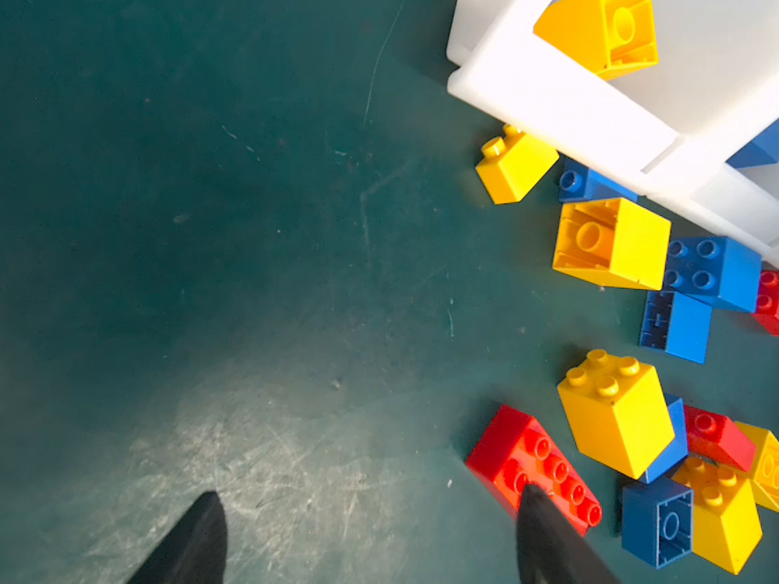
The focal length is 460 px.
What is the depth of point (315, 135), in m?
0.166
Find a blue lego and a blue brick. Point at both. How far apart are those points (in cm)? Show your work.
Blue lego: at (713, 268), depth ≈ 24.2 cm
Blue brick: at (676, 323), depth ≈ 24.4 cm
Offset in the image plane ≈ 3.3 cm
Depth offset = 24.4 − 24.2 = 0.2 cm
Total distance = √(offset in the image plane² + depth offset²) = √(3.3² + 0.2²) = 3.3 cm
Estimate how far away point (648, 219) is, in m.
0.207
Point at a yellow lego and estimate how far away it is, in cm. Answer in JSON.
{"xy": [612, 396], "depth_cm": 20.5}
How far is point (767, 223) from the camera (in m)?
0.243
